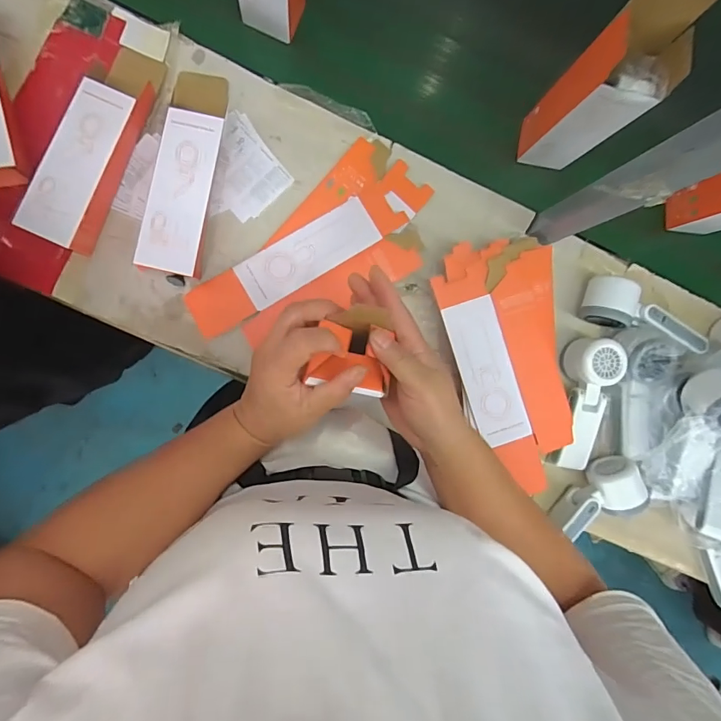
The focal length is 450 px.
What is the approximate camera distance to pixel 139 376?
48.42 inches

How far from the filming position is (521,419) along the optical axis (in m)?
0.541

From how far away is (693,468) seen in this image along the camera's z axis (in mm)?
560

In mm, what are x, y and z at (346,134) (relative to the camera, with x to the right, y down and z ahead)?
(-17, -279, 540)

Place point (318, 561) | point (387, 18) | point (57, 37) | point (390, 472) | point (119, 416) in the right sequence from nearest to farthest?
point (318, 561), point (390, 472), point (57, 37), point (387, 18), point (119, 416)

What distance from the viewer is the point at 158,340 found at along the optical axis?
0.529 m

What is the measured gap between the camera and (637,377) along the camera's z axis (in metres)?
0.556

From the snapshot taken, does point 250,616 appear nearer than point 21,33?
Yes

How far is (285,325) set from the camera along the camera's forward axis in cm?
33.9

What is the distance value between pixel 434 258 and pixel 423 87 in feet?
1.065

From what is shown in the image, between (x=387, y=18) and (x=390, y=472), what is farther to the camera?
(x=387, y=18)

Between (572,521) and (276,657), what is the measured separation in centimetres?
47.5

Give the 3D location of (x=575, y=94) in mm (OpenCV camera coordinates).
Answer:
(218, -270, 450)

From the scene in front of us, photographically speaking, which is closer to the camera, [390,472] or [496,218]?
[390,472]

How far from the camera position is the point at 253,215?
0.536 metres

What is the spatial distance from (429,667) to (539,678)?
48 millimetres

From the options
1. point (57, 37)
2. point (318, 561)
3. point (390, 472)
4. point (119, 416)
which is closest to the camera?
point (318, 561)

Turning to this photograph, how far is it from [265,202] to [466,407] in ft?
1.137

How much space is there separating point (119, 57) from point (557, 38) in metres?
0.543

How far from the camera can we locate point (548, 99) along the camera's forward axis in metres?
0.512

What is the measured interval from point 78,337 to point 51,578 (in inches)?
18.06

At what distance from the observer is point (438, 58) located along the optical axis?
0.657m

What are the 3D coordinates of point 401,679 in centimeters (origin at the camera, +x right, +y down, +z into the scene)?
(1.6, 12.7, 18.7)
